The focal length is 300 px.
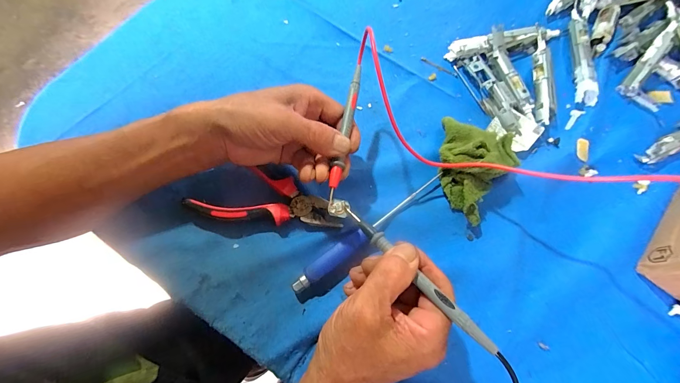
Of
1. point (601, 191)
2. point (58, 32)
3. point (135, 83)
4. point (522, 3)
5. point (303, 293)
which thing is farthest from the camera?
point (58, 32)

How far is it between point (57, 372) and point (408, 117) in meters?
0.490

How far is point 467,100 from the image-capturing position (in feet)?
1.208

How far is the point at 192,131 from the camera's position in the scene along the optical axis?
265 mm

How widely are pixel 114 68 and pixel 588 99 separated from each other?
57.4cm

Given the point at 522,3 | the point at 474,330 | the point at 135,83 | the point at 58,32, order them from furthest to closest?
the point at 58,32 → the point at 522,3 → the point at 135,83 → the point at 474,330

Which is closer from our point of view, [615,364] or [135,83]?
[615,364]

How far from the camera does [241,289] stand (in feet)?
0.948

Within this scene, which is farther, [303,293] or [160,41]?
[160,41]

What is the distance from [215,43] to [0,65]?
1.460 m

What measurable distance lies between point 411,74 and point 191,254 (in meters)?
0.326

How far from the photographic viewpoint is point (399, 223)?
1.009ft

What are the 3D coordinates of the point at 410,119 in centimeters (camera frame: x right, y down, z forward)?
(8.3, -8.4, 35.7)

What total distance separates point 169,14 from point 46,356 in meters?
0.443

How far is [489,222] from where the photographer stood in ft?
1.027

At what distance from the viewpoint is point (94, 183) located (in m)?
0.267

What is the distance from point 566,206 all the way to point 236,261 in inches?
13.45

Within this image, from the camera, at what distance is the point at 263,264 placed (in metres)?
0.293

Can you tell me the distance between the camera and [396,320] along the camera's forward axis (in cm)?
21.6

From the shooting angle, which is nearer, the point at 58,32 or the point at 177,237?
the point at 177,237

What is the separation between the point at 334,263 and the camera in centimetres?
28.5

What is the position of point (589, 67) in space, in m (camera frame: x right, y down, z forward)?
(0.296, -0.147, 0.360)

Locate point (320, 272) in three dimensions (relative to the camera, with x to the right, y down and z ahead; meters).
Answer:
(-0.018, 0.075, 0.281)
